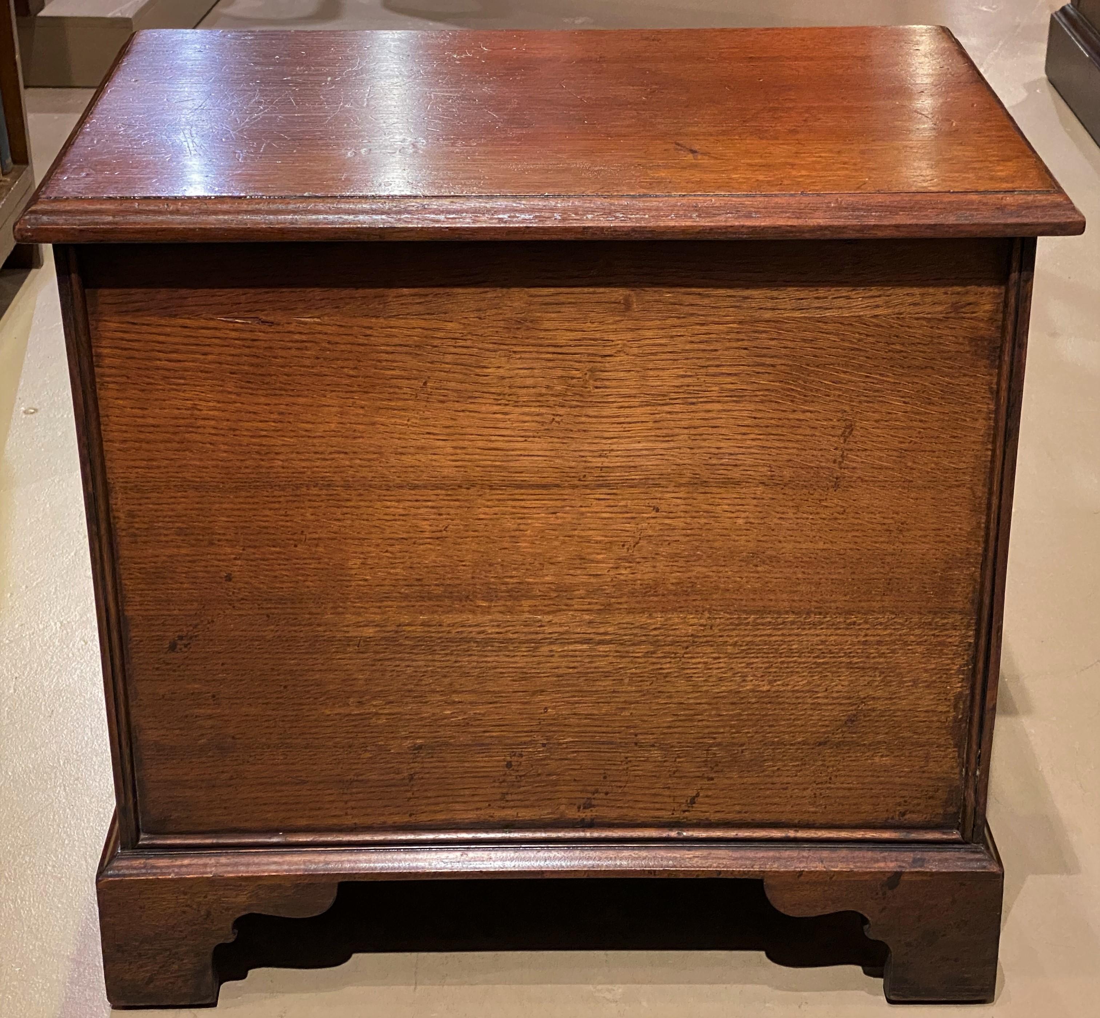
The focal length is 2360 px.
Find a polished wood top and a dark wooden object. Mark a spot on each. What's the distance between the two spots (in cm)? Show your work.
Polished wood top: at (550, 142), depth ≈ 151.5 cm
Dark wooden object: at (551, 468), depth ≈ 148.8 cm
Offset in the image plane ≈ 21.0 cm
Depth offset = 151.5 − 148.8 = 2.7 cm
Distance = √(offset in the image plane² + depth offset²) = √(21.0² + 2.7²) = 21.2 cm
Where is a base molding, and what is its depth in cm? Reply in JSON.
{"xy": [795, 877], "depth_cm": 158.7}
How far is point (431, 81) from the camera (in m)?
1.637
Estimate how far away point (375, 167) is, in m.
1.464
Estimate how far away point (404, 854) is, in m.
1.593
